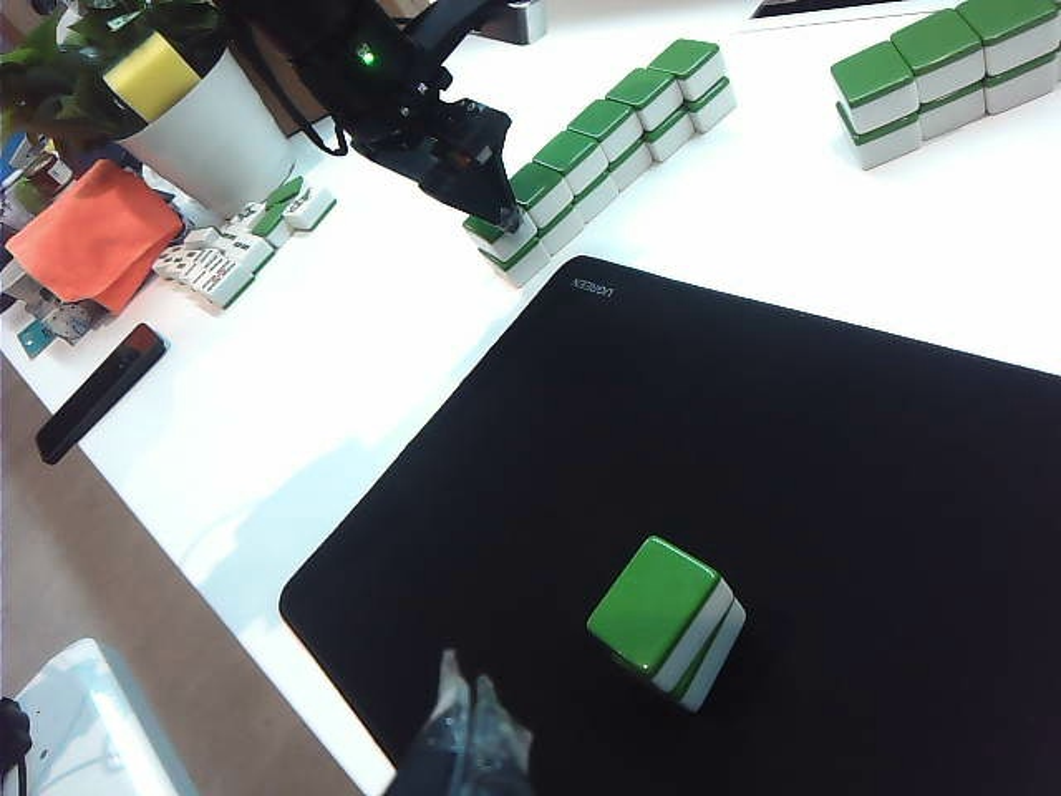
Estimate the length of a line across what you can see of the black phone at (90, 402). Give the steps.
Real size ≈ 15.5 cm
Opposite edges: (41, 455), (156, 333)
Apparent size = sqrt((156 - 41)^2 + (455 - 333)^2) = 168 px
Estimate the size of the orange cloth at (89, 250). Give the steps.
Real size ≈ 15.4 cm
Opposite edges: (50, 289), (150, 190)
Apparent size = sqrt((150 - 50)^2 + (289 - 190)^2) = 141 px
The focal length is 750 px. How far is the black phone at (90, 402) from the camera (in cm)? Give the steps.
Distance from the camera = focal length * real size / apparent size = 750 * 15.5 / 168 = 69.2 cm
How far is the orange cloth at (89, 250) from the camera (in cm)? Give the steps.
Distance from the camera = focal length * real size / apparent size = 750 * 15.4 / 141 = 81.9 cm
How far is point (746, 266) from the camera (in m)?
0.421
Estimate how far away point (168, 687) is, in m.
1.578
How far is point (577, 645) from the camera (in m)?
0.324
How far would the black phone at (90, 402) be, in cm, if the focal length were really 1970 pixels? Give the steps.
Distance from the camera = focal length * real size / apparent size = 1970 * 15.5 / 168 = 181.8 cm
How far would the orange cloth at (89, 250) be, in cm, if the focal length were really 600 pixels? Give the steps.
Distance from the camera = focal length * real size / apparent size = 600 * 15.4 / 141 = 65.5 cm
